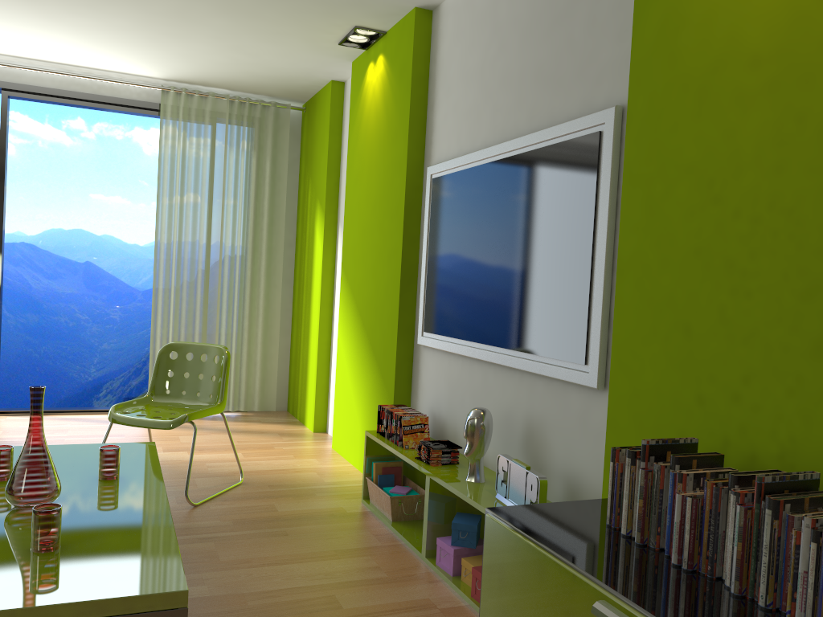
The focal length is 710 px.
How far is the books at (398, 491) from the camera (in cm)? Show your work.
Opposite edges: (384, 490), (414, 489)
Physical size ~ 15.1 cm
Size in the image = sqrt((414 - 384)**2 + (490 - 489)**2) = 30 px
Depth = focal length * physical size / size in the image = 710 * 15.1 / 30 = 357.4 cm
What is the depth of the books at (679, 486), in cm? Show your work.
Opposite edges: (724, 456), (665, 553)
Physical size ~ 26.0 cm
Size in the image = sqrt((724 - 665)**2 + (553 - 456)**2) = 114 px
Depth = focal length * physical size / size in the image = 710 * 26.0 / 114 = 161.9 cm
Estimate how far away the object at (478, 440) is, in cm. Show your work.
Opposite edges: (480, 407), (474, 482)
Physical size ~ 30.4 cm
Size in the image = sqrt((480 - 474)**2 + (482 - 407)**2) = 75 px
Depth = focal length * physical size / size in the image = 710 * 30.4 / 75 = 287.8 cm
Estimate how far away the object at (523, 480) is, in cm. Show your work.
Opposite edges: (496, 480), (547, 480)
Physical size ~ 18.1 cm
Size in the image = 547 - 496 = 51 px
Depth = focal length * physical size / size in the image = 710 * 18.1 / 51 = 252.0 cm
